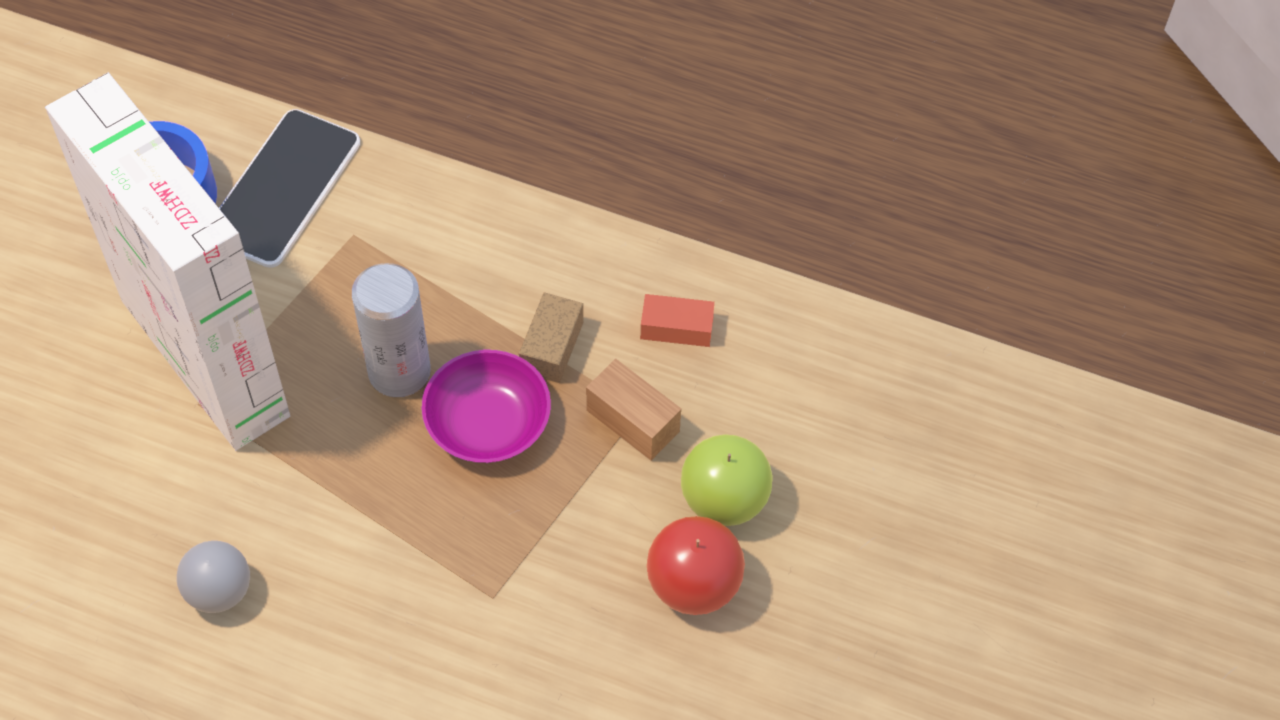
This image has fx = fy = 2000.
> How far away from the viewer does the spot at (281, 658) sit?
Approximately 1.57 m.
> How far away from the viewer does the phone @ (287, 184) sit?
Approximately 1.79 m.
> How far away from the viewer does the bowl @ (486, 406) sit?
Approximately 1.68 m.
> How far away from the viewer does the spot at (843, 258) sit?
Approximately 2.57 m.
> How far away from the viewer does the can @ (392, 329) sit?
Approximately 1.59 m.
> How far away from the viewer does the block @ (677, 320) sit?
Approximately 1.71 m.
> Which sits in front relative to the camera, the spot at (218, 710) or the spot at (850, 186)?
The spot at (218, 710) is in front.
